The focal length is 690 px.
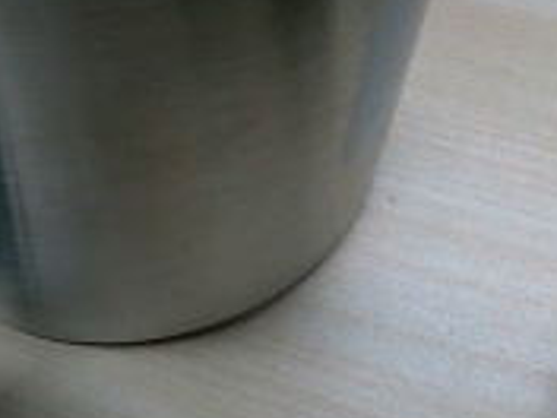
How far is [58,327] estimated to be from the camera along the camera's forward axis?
9.6 cm

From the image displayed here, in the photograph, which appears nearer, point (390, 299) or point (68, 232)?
point (68, 232)

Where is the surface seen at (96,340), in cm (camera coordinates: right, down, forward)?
(-2.7, 1.9, 9.8)

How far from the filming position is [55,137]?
62mm

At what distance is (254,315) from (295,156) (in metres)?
0.035

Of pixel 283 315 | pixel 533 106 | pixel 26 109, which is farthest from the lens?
pixel 533 106

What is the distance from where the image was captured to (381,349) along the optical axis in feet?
0.339

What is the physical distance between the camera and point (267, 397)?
0.098 metres

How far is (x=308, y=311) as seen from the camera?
0.106 meters

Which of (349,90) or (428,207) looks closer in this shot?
(349,90)

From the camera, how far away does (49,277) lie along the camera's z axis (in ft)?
0.275

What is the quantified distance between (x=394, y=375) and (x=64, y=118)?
6.3 centimetres

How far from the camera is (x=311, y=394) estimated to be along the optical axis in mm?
99

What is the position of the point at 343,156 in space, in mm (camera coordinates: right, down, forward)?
(8, -6, 87)

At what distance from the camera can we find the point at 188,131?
66mm

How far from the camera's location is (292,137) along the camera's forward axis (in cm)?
7.5

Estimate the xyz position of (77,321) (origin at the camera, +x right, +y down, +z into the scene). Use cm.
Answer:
(-2.8, 1.6, 9.3)

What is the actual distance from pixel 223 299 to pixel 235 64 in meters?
0.043

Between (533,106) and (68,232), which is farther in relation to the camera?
(533,106)

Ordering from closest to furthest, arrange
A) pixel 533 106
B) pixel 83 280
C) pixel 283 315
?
pixel 83 280 < pixel 283 315 < pixel 533 106

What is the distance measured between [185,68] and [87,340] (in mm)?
54
